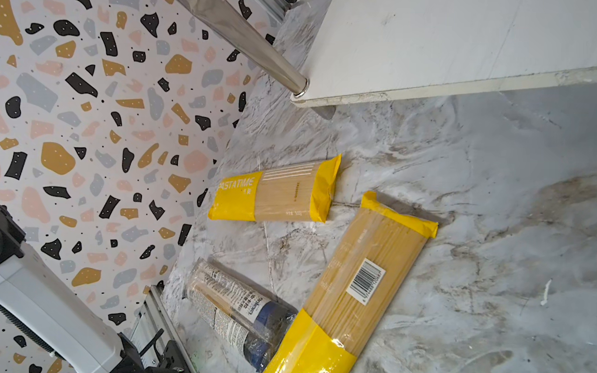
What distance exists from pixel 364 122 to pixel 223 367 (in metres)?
0.389

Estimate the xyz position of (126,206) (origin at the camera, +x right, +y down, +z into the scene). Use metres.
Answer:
(-0.401, 0.044, 0.678)

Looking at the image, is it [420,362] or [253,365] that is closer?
[420,362]

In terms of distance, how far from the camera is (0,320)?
553 millimetres

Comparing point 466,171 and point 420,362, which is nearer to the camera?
point 420,362

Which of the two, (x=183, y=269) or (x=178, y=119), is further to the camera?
(x=178, y=119)

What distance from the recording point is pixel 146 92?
2.221ft

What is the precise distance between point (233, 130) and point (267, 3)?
293 mm

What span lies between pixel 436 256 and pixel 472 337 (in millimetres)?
70

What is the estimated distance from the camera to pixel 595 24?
24.7 cm

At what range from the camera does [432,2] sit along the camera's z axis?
360mm

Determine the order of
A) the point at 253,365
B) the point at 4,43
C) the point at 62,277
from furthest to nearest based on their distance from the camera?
the point at 62,277 > the point at 4,43 > the point at 253,365

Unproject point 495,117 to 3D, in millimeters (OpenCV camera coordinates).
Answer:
(182, -59, 336)

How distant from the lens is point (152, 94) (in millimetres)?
685

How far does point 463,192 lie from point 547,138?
70 millimetres

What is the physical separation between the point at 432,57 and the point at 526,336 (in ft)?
0.769

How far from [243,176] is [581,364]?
18.26 inches

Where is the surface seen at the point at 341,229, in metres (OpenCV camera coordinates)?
(0.051, 0.052, 0.402)

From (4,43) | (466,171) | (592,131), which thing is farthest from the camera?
(4,43)

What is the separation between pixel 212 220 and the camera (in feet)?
2.126

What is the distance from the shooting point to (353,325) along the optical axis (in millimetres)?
315

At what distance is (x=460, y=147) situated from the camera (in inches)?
13.60

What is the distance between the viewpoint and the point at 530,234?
0.275 meters
